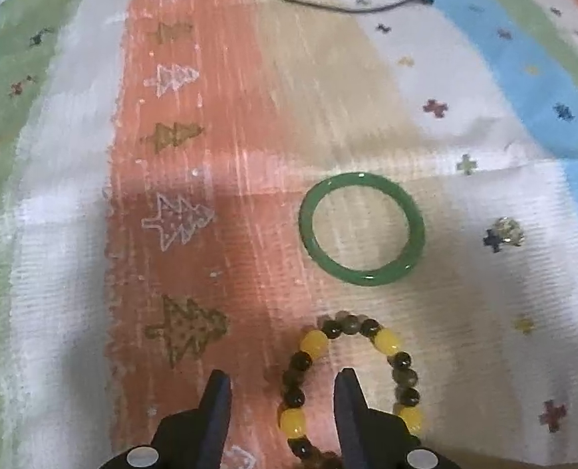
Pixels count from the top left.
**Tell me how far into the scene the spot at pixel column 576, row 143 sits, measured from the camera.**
about 28.4 cm

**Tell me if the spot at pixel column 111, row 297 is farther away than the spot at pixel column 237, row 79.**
no

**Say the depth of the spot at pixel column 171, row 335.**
about 19.2 cm

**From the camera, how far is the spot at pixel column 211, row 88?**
about 28.4 cm

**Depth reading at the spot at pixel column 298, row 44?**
about 31.6 cm

